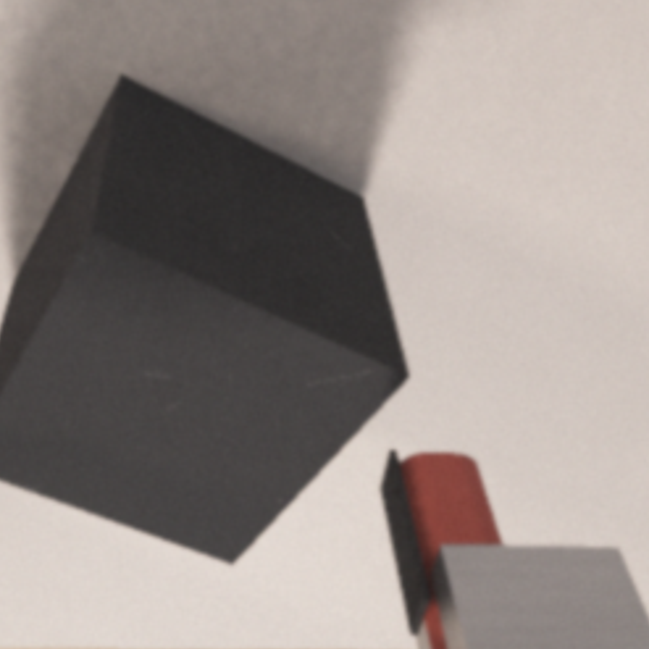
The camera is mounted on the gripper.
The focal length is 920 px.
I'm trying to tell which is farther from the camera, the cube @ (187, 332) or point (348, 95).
Point (348, 95).
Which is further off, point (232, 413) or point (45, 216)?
Point (45, 216).
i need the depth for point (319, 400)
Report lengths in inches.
5.7in.
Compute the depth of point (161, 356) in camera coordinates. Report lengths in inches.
5.4in.
